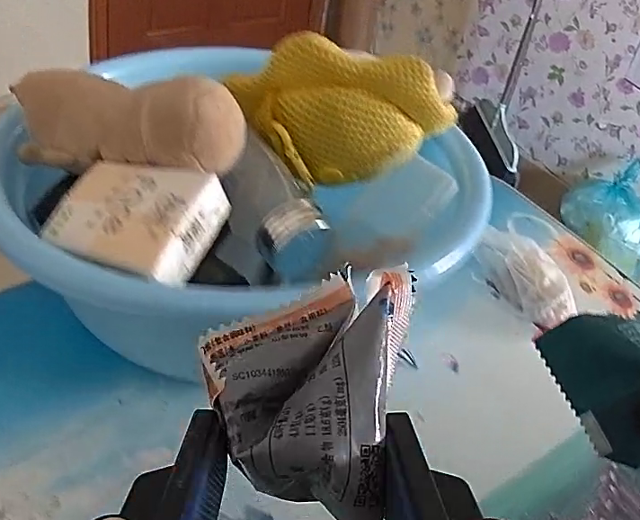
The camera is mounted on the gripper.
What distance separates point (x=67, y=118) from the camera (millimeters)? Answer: 217 mm
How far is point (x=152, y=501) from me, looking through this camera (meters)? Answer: 0.085 m
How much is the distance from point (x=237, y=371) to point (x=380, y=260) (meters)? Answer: 0.117 m
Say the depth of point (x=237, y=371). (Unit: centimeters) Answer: 11.5 cm
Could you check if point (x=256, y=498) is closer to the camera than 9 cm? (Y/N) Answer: N
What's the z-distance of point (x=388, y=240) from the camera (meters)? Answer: 0.222 m
